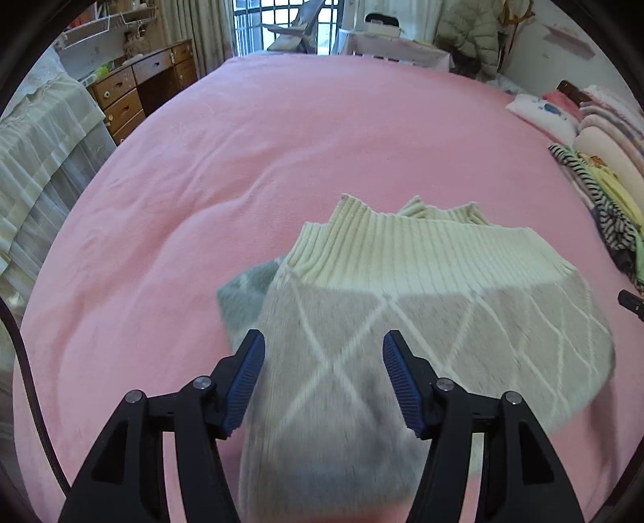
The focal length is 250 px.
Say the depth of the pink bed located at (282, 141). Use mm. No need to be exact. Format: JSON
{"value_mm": 319}
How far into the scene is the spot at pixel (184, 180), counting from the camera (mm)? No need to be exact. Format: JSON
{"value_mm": 263}
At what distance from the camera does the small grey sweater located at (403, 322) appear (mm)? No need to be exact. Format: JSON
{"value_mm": 162}
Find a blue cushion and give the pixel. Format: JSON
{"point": null}
